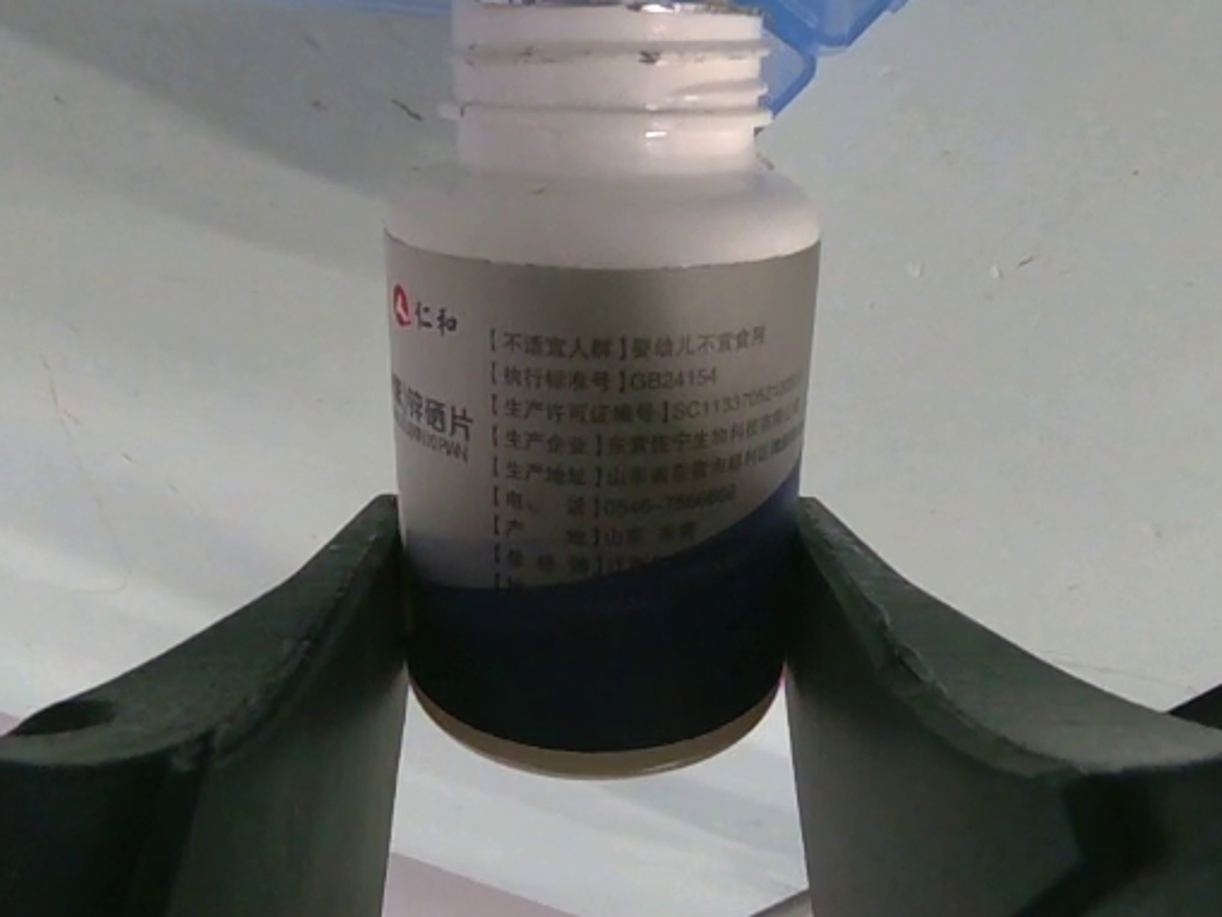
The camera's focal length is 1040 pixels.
**Question:** How wide does the hand have to open to take the white pill bottle? [m] No need to be exact.
**Answer:** 0.05

**Question:** Estimate the distance between the camera and the white pill bottle. [m] No need to be exact.
**Answer:** 0.10

**Question:** How long is the white pill bottle please? [m] No need to be exact.
**Answer:** 0.08

